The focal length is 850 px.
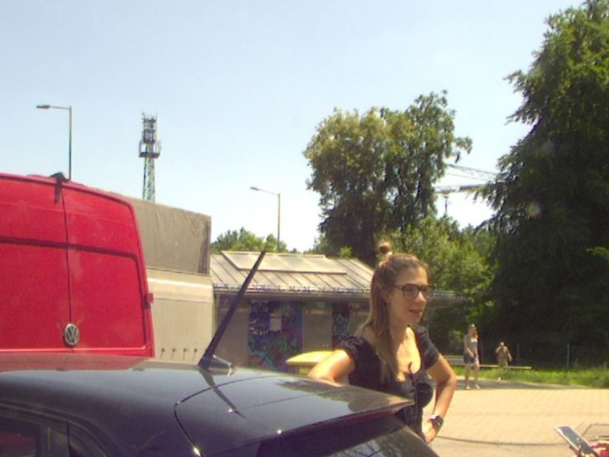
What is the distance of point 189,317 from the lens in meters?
9.07

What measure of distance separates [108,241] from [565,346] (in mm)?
50402

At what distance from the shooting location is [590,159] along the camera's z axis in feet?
181

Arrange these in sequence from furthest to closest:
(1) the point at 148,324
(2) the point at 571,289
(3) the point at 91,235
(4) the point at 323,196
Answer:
1. (4) the point at 323,196
2. (2) the point at 571,289
3. (1) the point at 148,324
4. (3) the point at 91,235

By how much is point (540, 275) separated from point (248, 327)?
29.0 metres

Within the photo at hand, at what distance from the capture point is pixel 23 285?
5084mm

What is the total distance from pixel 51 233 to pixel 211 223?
4.28m

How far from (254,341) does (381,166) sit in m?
39.8

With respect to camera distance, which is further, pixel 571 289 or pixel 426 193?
pixel 426 193

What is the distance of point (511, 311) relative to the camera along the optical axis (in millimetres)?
58491

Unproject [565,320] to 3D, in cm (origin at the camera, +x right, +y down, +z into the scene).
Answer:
(1563, 545, 5342)

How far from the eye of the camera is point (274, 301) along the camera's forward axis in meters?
28.0

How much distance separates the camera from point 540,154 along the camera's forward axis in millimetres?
52322

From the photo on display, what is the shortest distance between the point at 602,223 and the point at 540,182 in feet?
19.7

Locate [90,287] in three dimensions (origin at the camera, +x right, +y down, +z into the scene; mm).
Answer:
(-1429, 367, 5571)

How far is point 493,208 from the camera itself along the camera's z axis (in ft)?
194

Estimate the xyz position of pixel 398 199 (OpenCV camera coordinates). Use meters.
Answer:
(6.66, -1.94, 63.99)

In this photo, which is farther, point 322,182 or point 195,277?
point 322,182

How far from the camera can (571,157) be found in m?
53.2

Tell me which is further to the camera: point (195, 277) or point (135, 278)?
point (195, 277)

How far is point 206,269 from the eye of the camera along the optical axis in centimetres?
953

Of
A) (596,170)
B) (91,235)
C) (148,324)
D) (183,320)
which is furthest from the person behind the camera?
(596,170)

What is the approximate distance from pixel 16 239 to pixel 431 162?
203 ft
